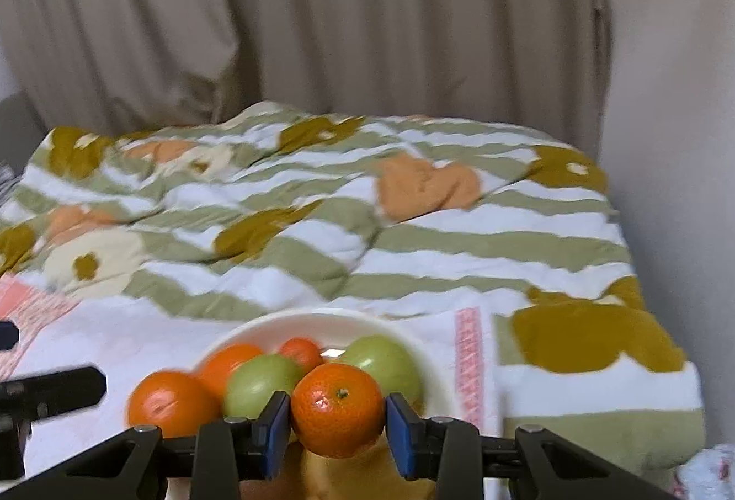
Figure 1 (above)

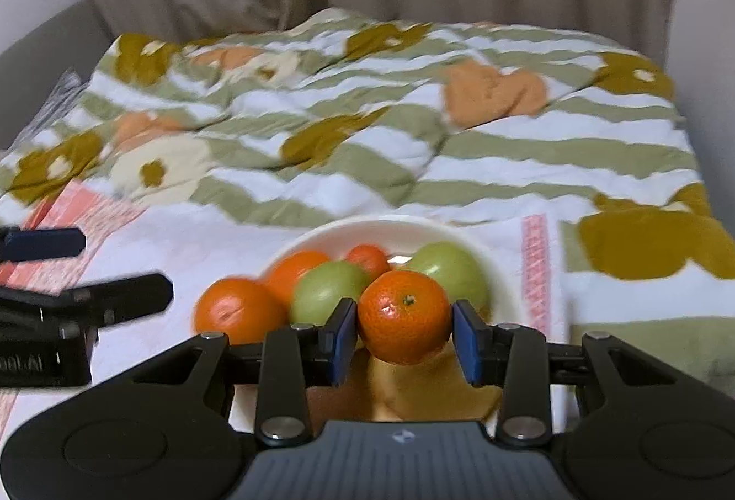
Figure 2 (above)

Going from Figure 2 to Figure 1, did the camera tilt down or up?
up
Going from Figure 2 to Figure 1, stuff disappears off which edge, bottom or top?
bottom
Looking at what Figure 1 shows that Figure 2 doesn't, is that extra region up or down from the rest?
up
